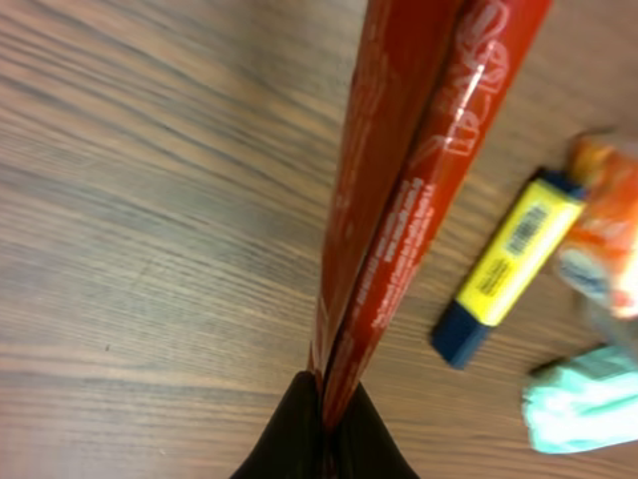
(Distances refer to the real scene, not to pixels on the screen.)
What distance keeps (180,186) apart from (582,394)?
0.267m

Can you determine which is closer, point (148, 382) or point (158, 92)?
point (158, 92)

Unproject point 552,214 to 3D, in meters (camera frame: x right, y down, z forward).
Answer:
(0.109, -0.011, 0.197)

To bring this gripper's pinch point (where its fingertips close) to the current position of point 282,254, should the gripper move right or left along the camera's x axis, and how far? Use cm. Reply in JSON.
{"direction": "left", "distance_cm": 2.1}

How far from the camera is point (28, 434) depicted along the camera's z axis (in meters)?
0.250

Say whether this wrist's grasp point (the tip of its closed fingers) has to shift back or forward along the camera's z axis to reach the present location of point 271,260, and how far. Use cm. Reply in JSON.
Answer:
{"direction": "forward", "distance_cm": 11.9}

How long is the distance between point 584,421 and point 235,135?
0.280 meters

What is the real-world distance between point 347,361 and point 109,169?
0.504 ft

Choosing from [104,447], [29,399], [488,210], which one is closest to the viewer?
[488,210]

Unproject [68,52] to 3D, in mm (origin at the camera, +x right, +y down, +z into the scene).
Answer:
(-92, -69, 161)

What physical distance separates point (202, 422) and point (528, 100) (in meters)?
0.250

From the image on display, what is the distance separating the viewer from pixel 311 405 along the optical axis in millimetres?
76

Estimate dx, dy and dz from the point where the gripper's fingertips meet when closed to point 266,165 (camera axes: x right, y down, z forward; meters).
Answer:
(-0.026, -0.067, 0.096)

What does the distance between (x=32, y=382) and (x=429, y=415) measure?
238mm

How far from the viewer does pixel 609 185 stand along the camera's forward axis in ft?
0.601

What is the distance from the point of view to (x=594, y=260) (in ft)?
0.648

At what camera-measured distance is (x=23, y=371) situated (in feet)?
0.749

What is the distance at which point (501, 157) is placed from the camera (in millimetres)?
202

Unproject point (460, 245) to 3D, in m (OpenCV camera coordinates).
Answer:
(0.074, 0.003, 0.224)

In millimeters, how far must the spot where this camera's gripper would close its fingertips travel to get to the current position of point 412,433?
231

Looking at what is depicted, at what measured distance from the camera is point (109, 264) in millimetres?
204

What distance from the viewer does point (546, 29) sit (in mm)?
176

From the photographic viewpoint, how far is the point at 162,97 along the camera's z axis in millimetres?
172

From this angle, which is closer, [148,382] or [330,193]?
[330,193]

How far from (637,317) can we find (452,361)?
9.5cm

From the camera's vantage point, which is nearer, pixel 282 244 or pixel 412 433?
pixel 282 244

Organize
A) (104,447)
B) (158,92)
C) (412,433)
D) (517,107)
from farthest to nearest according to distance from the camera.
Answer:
(412,433), (104,447), (517,107), (158,92)
